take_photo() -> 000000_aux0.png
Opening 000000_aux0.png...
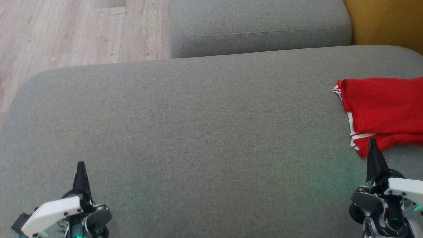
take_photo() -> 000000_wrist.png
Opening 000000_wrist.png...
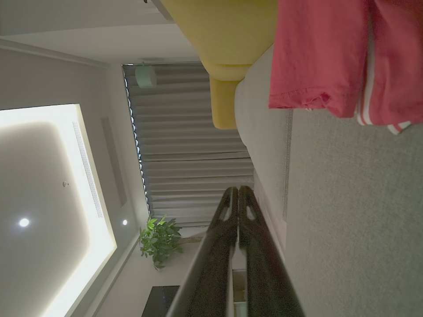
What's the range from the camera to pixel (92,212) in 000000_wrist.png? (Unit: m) 3.22m
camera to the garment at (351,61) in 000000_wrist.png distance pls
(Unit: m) 0.14m
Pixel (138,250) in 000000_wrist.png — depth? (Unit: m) 3.74m
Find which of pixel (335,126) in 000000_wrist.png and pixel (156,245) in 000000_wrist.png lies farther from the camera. pixel (156,245) in 000000_wrist.png
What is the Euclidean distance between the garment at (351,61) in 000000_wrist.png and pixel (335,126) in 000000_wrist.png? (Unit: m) 0.08m
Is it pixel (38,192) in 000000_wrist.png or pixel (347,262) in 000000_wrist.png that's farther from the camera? pixel (38,192) in 000000_wrist.png
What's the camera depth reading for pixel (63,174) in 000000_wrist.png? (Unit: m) 2.79m
